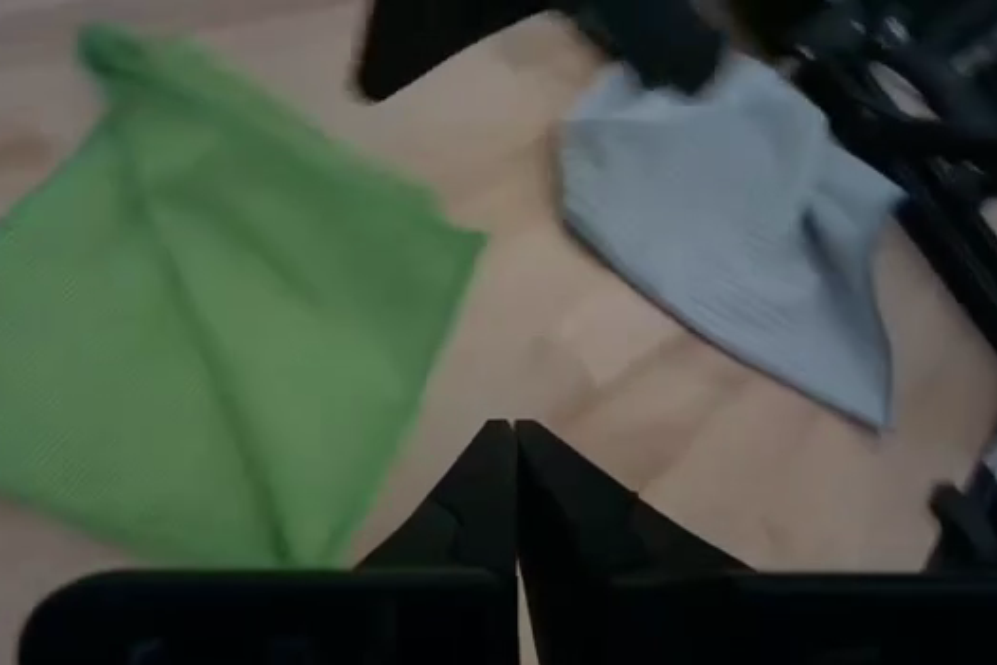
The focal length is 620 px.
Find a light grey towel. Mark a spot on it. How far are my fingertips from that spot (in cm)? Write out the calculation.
Where the fingertips would meet: at (518, 454), depth: about 11.0 cm
Light grey towel: at (742, 226), depth: about 38.8 cm
Ahead = object depth - fingertip depth = 38.8 - 11.0 = 27.8 cm
Right of the fingertips: about 16.8 cm
Down from the fingertips: about -9.6 cm
Total distance = sqrt(ahead^2 + right^2 + down^2) = sqrt(27.8^2 + 16.8^2 + (-9.6)^2) = 33.9 cm
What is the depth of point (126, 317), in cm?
22.7
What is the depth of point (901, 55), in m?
0.592
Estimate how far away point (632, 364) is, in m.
0.323
